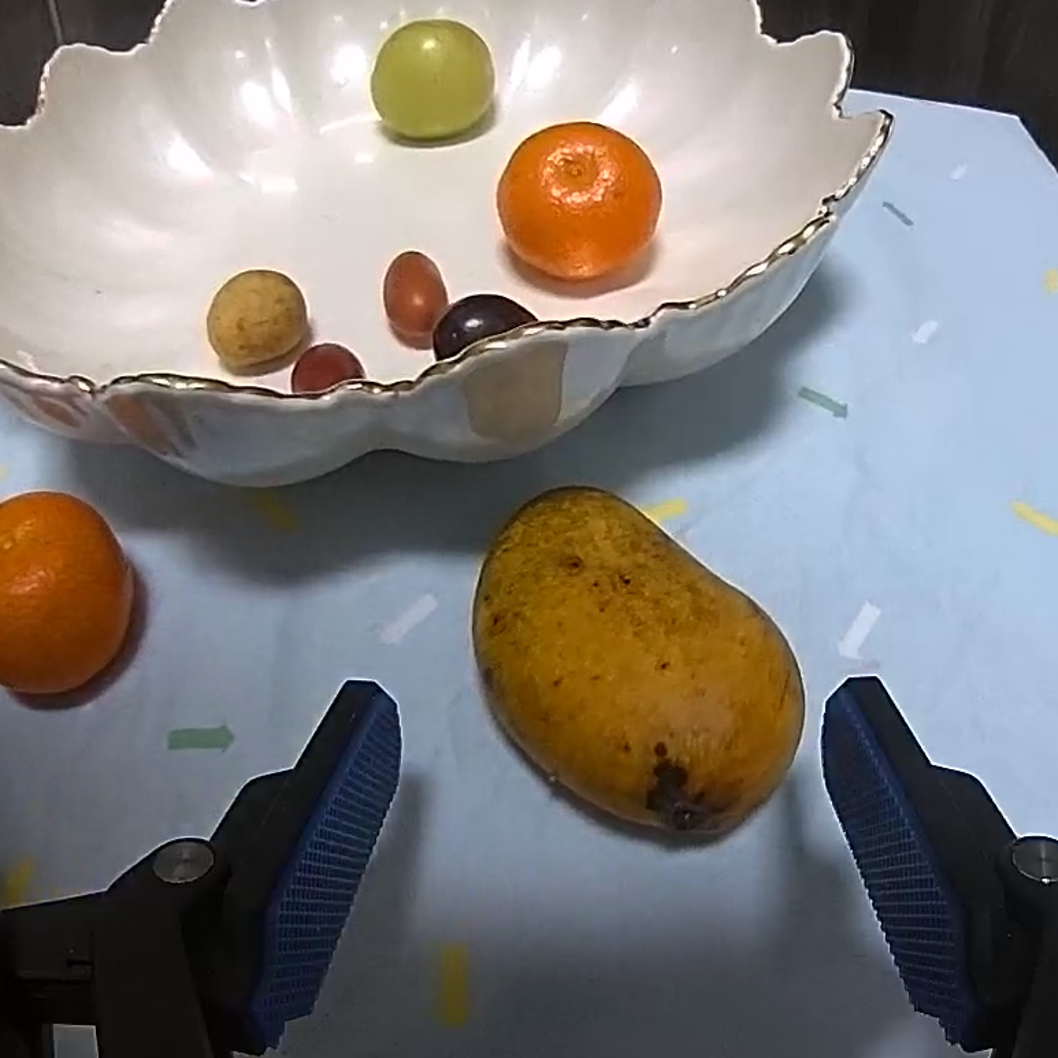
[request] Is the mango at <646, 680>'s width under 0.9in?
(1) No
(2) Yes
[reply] (1) No
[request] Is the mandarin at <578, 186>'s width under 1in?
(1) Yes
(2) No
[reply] (2) No
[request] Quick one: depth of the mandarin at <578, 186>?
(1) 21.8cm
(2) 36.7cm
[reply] (1) 21.8cm
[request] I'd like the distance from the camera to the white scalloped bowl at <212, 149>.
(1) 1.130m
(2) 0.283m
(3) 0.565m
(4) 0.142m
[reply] (2) 0.283m
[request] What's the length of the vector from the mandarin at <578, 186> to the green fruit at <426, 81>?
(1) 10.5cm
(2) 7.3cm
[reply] (1) 10.5cm
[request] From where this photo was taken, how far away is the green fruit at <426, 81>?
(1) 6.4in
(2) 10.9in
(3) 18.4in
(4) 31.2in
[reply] (2) 10.9in
